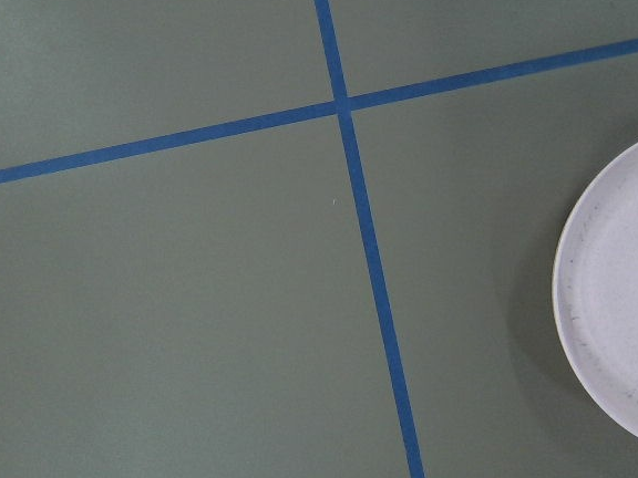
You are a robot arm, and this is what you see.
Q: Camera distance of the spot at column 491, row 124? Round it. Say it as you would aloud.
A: thirty-seven centimetres
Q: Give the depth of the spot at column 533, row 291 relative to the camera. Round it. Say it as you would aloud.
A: thirty-eight centimetres
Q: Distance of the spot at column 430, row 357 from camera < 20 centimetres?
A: no
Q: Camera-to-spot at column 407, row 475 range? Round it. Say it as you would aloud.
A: thirty-eight centimetres
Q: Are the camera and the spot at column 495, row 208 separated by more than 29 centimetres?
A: yes
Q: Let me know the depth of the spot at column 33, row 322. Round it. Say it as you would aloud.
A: thirty-seven centimetres
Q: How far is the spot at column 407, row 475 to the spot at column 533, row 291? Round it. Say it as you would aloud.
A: sixteen centimetres
